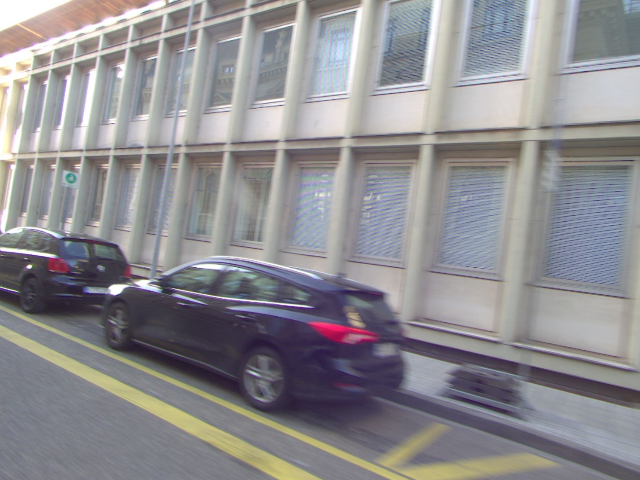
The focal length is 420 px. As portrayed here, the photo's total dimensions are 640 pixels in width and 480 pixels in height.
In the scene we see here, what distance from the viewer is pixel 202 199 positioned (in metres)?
13.5

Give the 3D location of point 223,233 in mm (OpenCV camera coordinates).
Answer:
(-2654, -177, 11895)

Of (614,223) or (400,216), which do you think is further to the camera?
(400,216)

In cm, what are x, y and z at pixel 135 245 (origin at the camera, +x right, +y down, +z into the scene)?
(-595, 18, 1407)

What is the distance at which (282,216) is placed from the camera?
10835mm

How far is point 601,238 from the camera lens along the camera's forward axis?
270 inches

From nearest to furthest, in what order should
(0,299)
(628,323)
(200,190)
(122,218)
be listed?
(628,323)
(0,299)
(200,190)
(122,218)

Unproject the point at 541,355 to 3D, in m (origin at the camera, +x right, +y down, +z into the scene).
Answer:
(3.70, 1.85, 6.82)

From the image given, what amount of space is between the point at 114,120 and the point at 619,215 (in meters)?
15.9

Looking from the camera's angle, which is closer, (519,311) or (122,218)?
(519,311)

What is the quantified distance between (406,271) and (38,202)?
1734cm

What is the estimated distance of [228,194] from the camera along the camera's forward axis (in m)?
11.9

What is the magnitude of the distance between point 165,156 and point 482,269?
1030 centimetres

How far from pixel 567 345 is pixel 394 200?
14.0 feet

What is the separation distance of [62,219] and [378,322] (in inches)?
674

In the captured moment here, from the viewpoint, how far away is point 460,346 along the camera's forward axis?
7599 millimetres

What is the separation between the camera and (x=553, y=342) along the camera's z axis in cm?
703

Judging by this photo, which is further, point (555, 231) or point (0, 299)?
point (0, 299)

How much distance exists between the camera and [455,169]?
8.50 metres

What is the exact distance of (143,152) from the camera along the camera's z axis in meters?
14.2

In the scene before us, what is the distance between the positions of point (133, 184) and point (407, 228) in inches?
410

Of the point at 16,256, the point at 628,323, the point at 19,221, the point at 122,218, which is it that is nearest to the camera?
the point at 628,323

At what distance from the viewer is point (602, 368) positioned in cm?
631
